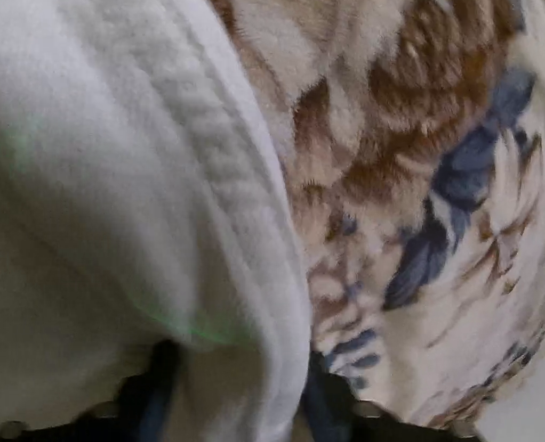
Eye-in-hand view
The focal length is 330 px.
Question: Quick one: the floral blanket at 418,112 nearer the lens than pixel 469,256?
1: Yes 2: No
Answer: 1

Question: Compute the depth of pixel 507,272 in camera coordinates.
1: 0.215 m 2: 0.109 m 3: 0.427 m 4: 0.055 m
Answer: 1

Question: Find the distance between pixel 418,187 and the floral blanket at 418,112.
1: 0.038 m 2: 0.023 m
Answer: 1

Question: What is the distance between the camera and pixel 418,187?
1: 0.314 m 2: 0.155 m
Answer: 2

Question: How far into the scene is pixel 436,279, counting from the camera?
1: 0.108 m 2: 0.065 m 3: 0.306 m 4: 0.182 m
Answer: 4

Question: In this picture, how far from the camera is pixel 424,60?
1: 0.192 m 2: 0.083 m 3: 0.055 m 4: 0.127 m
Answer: 4

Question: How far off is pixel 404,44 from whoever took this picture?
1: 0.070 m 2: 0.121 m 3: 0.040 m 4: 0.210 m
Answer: 2

